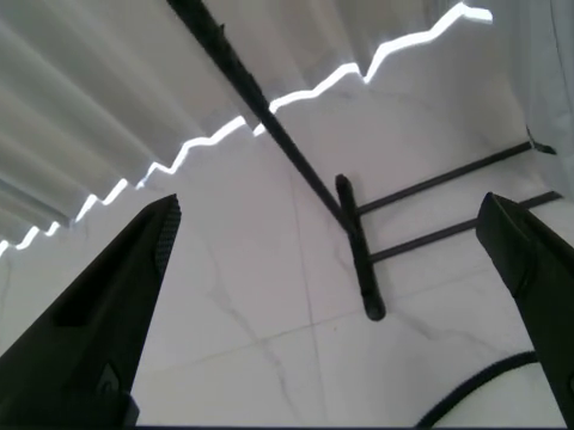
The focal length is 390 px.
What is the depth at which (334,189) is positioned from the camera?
105.9 cm

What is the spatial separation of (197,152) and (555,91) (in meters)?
1.14

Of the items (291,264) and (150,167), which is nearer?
(291,264)

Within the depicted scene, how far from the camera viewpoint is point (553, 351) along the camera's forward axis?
0.18 metres

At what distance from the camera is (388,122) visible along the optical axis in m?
1.09

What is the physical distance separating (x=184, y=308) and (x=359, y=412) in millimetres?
562

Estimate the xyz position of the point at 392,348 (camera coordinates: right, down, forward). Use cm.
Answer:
(21.3, 26.9, 76.9)

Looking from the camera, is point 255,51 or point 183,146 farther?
point 183,146

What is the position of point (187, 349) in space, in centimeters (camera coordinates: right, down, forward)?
(-25.9, 35.0, 100.6)

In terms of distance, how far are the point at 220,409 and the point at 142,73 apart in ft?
3.29

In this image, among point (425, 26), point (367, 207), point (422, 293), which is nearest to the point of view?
point (422, 293)

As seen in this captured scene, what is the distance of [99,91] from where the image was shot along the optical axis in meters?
1.24

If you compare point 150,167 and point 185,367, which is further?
point 150,167

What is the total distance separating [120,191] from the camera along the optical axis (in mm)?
1532

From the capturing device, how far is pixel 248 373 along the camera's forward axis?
2.926ft

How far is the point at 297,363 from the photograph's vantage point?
84.8 cm

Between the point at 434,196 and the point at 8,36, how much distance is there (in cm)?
122.0

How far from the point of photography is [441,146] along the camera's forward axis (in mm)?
967

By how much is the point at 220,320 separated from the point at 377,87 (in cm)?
82.7

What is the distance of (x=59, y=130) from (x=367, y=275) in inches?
44.20

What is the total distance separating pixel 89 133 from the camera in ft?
4.36

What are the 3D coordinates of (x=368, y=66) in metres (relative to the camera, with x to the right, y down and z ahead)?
(0.264, -0.479, 1.232)

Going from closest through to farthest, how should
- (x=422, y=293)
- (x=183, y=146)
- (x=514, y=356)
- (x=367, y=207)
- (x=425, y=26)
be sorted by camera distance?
(x=514, y=356), (x=422, y=293), (x=367, y=207), (x=425, y=26), (x=183, y=146)
